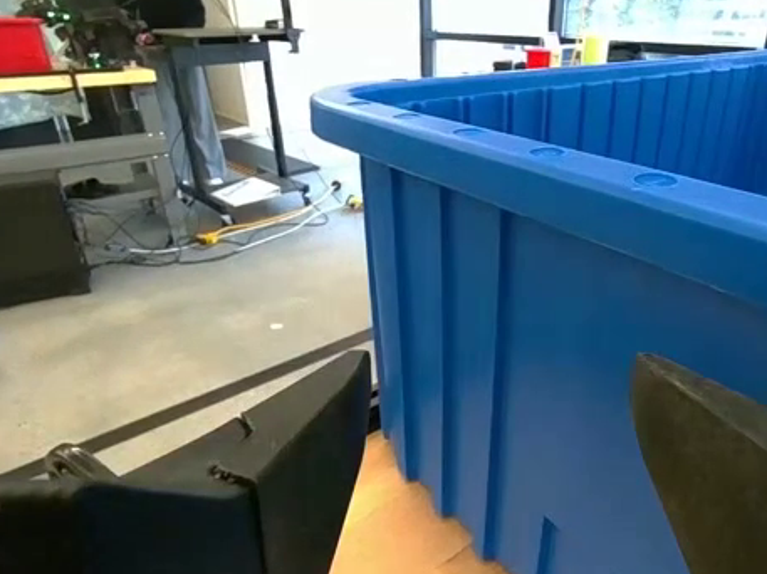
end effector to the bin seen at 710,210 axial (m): 0.007
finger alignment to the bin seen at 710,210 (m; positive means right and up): [+0.040, +0.033]
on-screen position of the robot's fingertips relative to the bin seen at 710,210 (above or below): below
